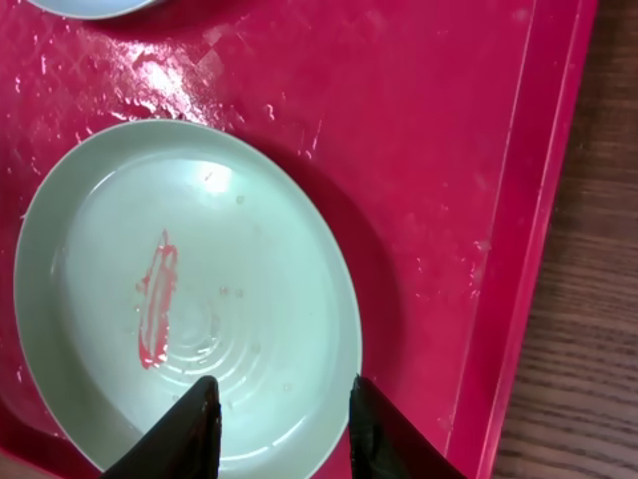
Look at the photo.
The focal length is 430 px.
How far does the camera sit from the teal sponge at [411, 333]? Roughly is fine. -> I can't see the teal sponge here.
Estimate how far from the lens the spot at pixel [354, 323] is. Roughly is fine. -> 180 mm.
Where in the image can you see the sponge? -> I can't tell, because I don't see any sponge.
